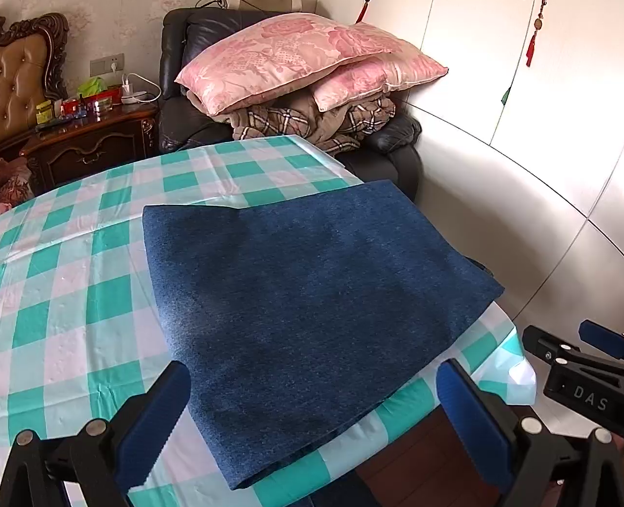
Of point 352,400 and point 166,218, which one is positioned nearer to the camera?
point 352,400

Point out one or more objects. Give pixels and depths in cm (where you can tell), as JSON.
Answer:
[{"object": "plaid blanket", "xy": [306, 120], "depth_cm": 80.7}, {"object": "table", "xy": [48, 311]}, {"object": "armchair", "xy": [190, 120], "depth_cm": 72.4}, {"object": "pants", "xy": [311, 311], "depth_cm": 24.3}]

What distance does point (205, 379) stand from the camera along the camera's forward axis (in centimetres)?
18.5

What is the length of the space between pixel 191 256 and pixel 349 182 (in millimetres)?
301

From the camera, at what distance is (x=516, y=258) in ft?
2.669

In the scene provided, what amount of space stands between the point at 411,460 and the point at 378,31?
4.917 feet

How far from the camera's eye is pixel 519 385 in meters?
0.316

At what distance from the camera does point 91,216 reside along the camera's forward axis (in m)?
0.354

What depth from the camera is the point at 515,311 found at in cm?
84.6

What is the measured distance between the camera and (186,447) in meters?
0.169

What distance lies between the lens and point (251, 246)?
11.54 inches

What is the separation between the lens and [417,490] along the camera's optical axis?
2.082 ft

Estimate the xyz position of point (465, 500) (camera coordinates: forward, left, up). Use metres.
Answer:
(0.596, -0.482, -0.752)

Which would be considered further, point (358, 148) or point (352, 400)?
point (358, 148)

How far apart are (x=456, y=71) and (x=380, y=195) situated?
2.693 feet

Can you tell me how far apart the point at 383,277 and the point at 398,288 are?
0.018 meters

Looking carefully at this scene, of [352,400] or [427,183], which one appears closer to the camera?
[352,400]

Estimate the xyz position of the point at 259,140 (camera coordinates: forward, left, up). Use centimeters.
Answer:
(59.6, 11.0, 23.8)
